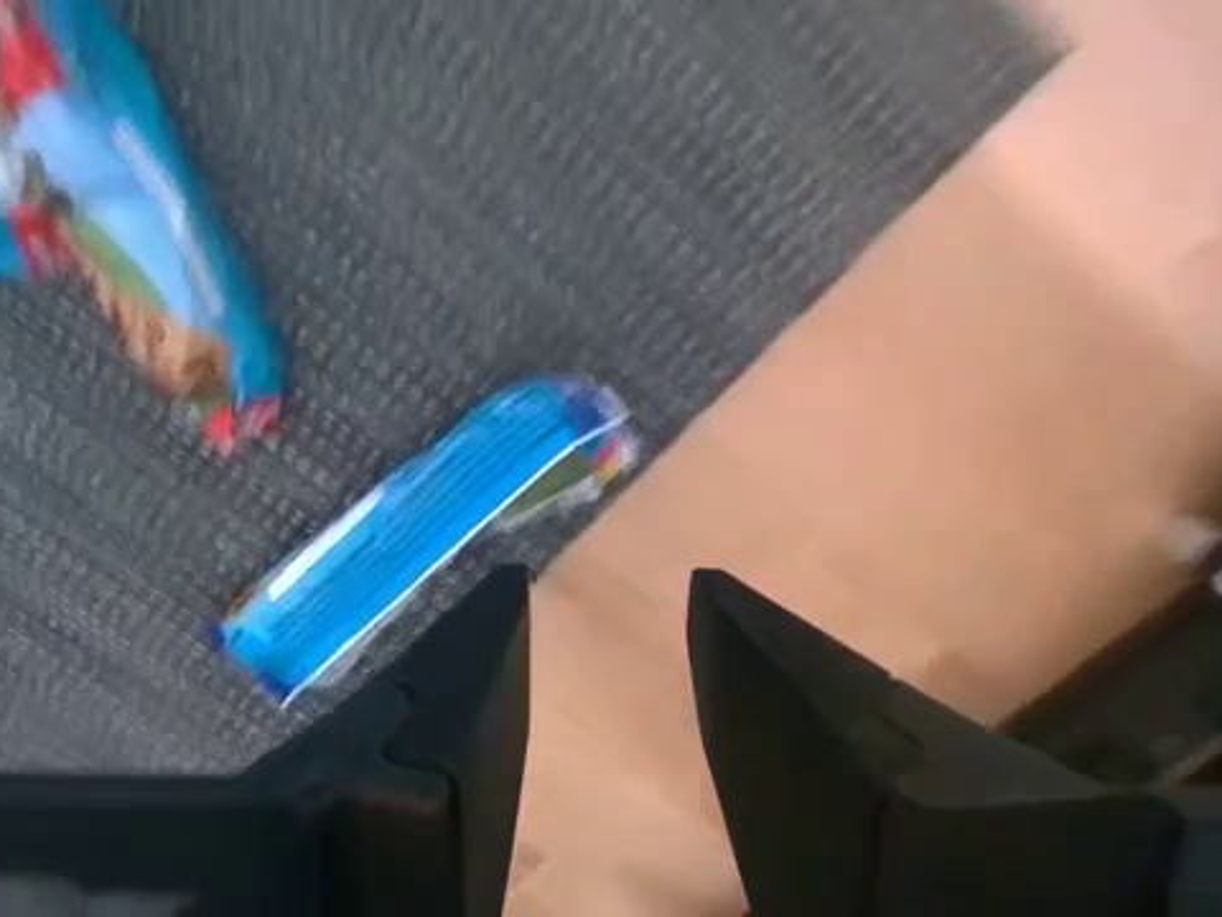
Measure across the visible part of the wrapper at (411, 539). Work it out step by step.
Physical span ≈ 12.7 cm
Opposite edges: (238, 659), (615, 398)
Span in the image = √((615 - 238)² + (659 - 398)²) = 459 px
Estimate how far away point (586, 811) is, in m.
0.27
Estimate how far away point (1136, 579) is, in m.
0.23
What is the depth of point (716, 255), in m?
0.20
